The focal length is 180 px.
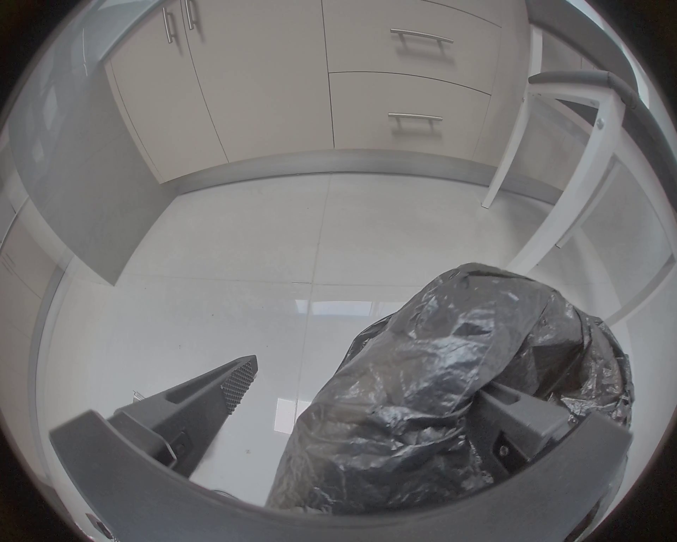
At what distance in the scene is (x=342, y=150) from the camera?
54.1 cm

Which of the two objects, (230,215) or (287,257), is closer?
(287,257)

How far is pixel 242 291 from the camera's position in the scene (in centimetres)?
36.5

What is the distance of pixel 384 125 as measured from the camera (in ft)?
1.39

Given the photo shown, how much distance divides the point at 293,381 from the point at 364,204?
47.1cm

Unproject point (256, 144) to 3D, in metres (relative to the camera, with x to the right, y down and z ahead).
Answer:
(-0.264, -0.407, 0.479)

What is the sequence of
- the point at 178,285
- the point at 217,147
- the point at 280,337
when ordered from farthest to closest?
the point at 217,147, the point at 178,285, the point at 280,337

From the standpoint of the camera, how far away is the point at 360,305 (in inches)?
13.26

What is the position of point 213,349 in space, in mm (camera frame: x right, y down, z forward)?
(-242, 152, 293)

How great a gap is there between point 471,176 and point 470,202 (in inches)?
5.91

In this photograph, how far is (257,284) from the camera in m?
0.37

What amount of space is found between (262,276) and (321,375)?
241mm

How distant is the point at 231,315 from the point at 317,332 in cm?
18.5

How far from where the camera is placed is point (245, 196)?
0.58 meters

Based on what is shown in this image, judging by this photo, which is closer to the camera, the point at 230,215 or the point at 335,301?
the point at 335,301

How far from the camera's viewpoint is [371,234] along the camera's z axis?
1.435 feet

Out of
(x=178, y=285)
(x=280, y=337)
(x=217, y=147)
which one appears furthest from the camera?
(x=217, y=147)

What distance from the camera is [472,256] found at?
15.11 inches

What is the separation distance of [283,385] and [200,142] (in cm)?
76.0

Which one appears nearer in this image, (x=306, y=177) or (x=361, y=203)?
(x=361, y=203)

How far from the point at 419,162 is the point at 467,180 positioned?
213 millimetres

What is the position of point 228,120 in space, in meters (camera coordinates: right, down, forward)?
(-0.336, -0.461, 0.402)

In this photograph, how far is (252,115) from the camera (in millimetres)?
399
